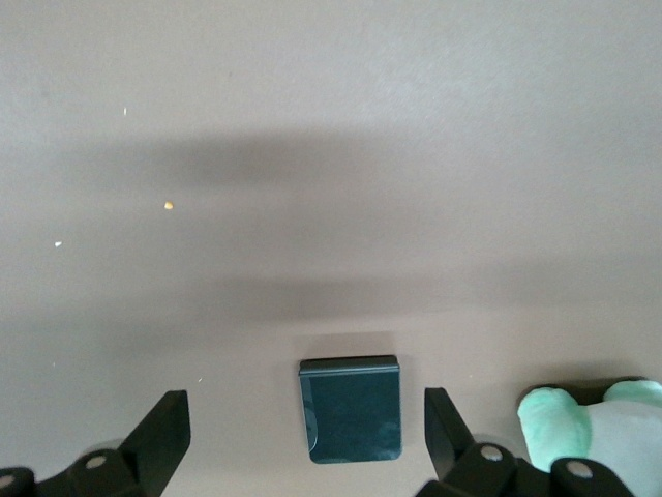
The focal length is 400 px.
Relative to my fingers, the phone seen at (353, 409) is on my right.
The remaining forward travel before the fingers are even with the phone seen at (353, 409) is 0.120 meters.
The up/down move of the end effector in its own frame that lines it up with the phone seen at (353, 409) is 0.071 meters down.
